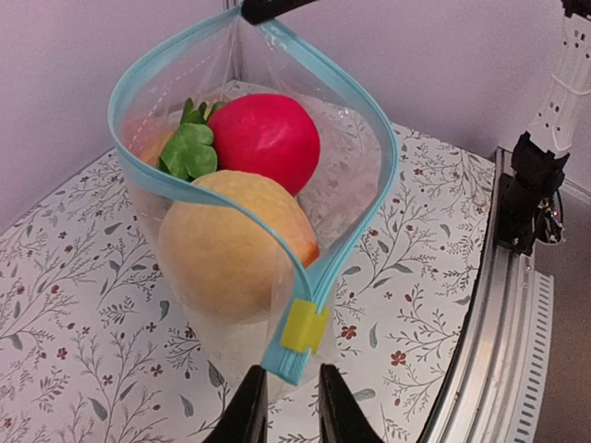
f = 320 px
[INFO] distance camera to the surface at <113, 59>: 52.9 cm
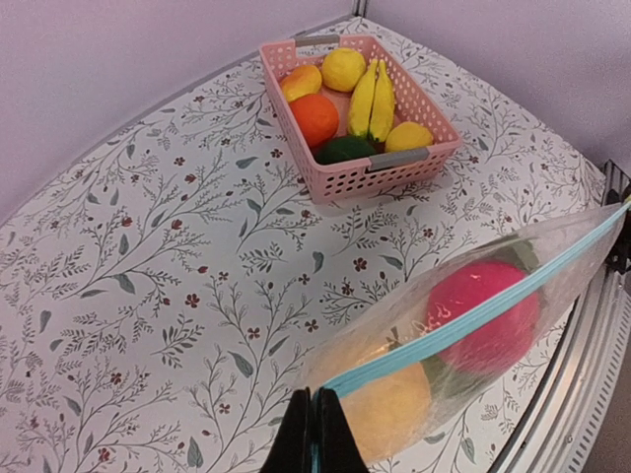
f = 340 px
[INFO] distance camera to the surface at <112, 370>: 30.7 cm
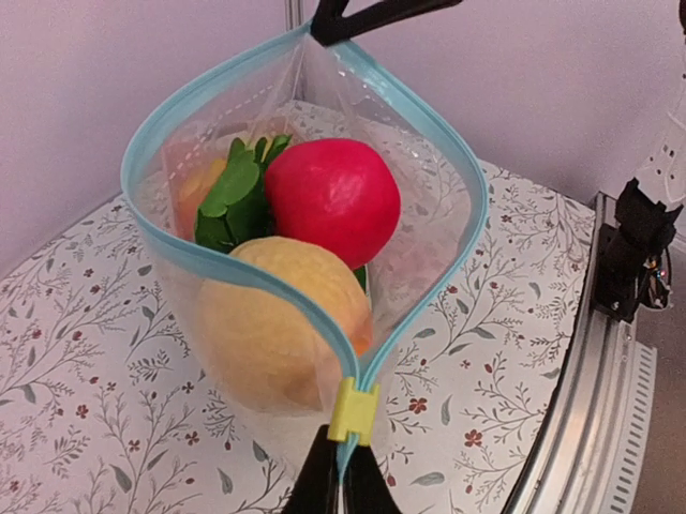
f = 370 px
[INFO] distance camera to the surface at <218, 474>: 26.9 cm
